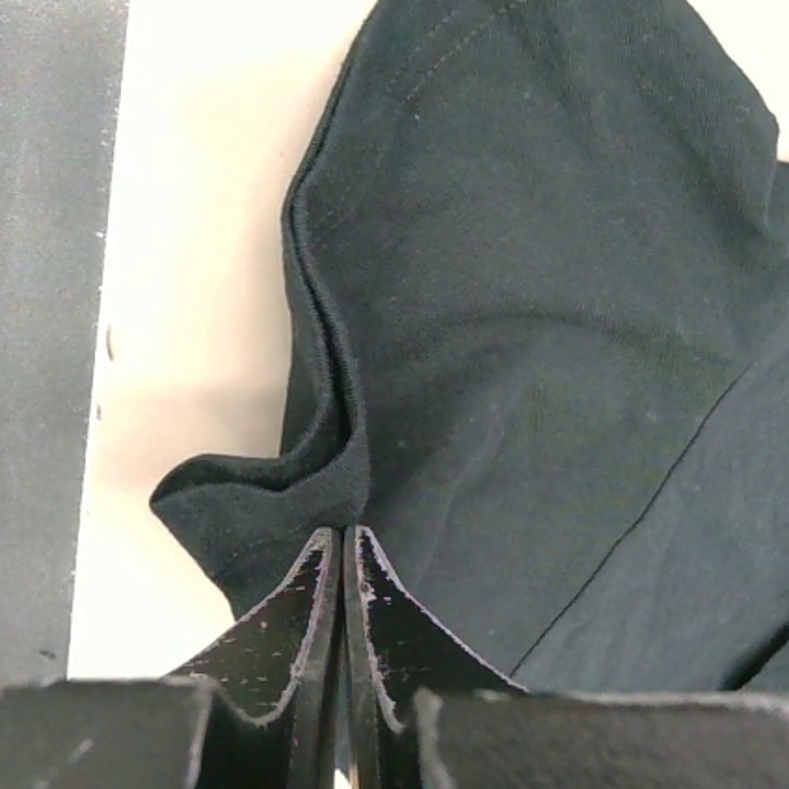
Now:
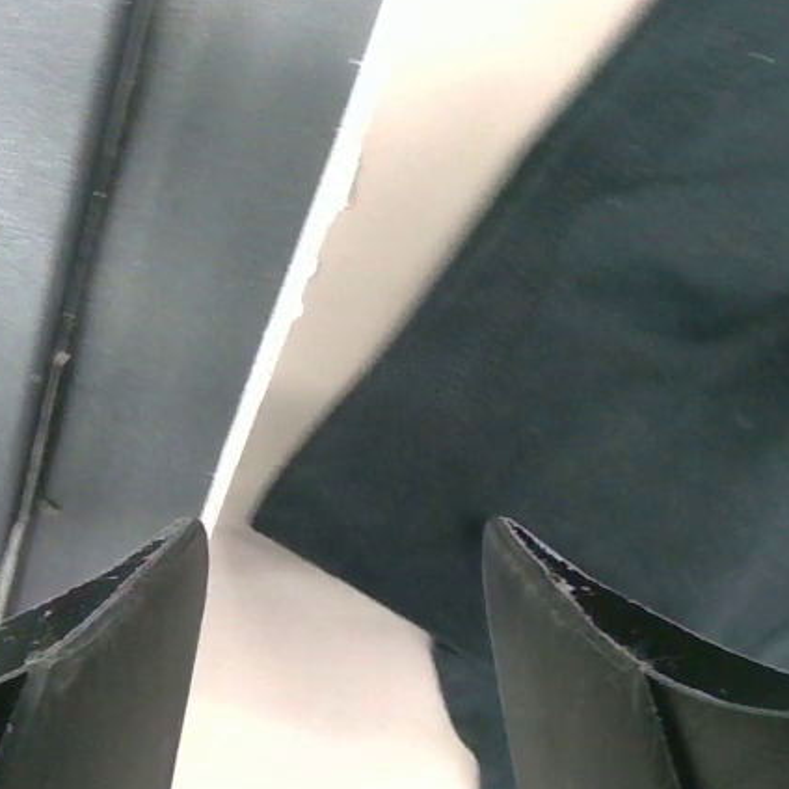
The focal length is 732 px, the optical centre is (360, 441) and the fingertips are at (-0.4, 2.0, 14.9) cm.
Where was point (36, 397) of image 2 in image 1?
out of view
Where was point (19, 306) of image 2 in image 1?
out of view
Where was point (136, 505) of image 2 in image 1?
[12, 612]
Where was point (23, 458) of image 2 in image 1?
out of view
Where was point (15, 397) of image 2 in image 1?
out of view
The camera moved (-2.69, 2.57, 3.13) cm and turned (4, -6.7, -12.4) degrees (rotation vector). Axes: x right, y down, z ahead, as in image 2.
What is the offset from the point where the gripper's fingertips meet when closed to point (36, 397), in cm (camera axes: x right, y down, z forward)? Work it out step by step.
Match in image 1: out of view, so can't triangulate
Depth ≈ 14.0 cm
Right of the camera = (x − centre x) × depth / focal length = (36 − 360) × 14.0 / 732 = -6.2 cm
Down from the camera = (y − centre y) × depth / focal length = (397 − 441) × 14.0 / 732 = -0.8 cm
Offset = (right, down, depth) − fingertips = (-6.2, -0.8, 14.0) − (-0.4, 2.0, 14.9) = (-5.8, -2.8, -0.9) cm
Would the fingertips close on that exact spot? no
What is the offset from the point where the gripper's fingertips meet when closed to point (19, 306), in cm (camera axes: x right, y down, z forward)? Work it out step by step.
Match in image 1: out of view, so can't triangulate
Depth ≈ 13.0 cm
Right of the camera = (x − centre x) × depth / focal length = (19 − 360) × 13.0 / 732 = -6.1 cm
Down from the camera = (y − centre y) × depth / focal length = (306 − 441) × 13.0 / 732 = -2.4 cm
Offset = (right, down, depth) − fingertips = (-6.1, -2.4, 13.0) − (-0.4, 2.0, 14.9) = (-5.7, -4.4, -1.9) cm
Would the fingertips close on that exact spot? no
